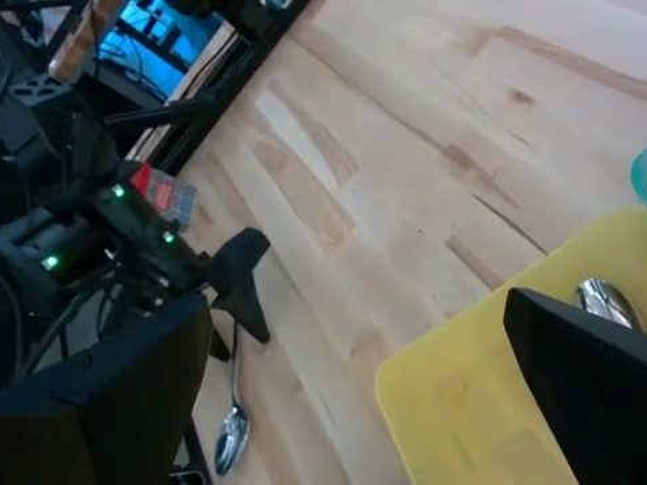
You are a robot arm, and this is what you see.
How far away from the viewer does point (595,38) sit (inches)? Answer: around 12.9in
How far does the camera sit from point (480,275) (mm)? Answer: around 326mm
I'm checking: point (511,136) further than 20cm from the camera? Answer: yes
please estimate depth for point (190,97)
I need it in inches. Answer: around 27.2in
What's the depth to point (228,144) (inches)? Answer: around 23.8in
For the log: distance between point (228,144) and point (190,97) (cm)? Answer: around 14.8cm
